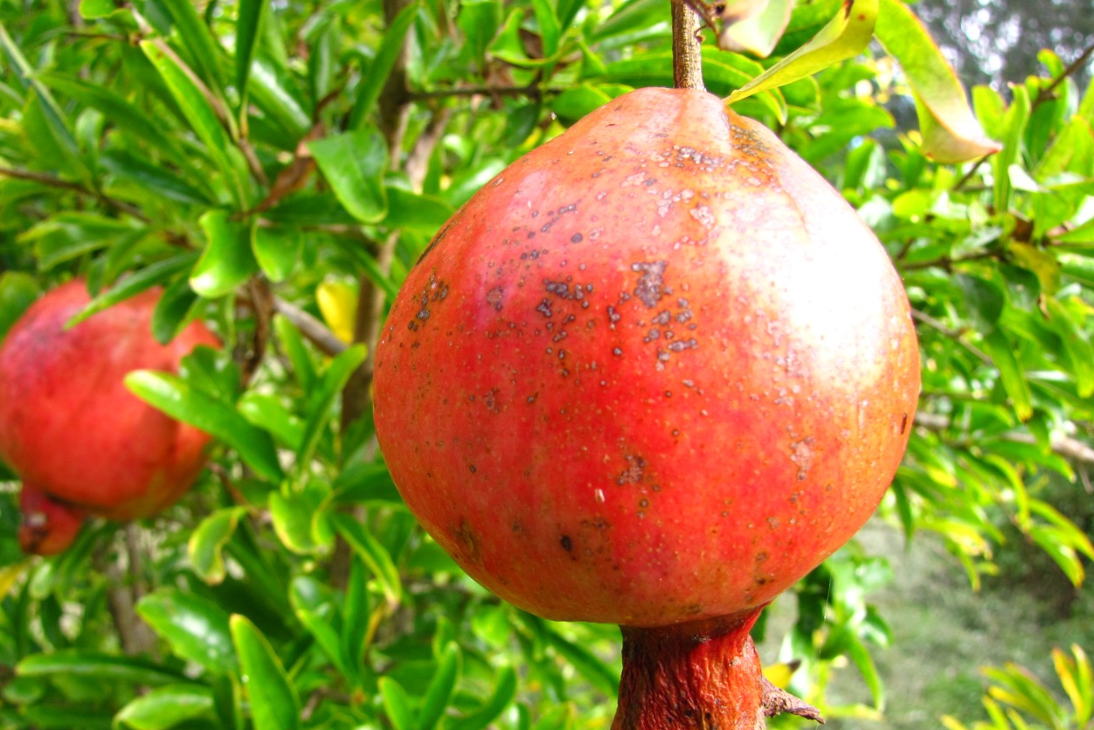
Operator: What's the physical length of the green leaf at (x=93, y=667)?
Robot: 4.6 cm.
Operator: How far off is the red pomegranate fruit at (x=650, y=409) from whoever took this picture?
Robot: 15.6 cm.
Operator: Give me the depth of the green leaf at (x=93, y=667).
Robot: 32.2 cm.
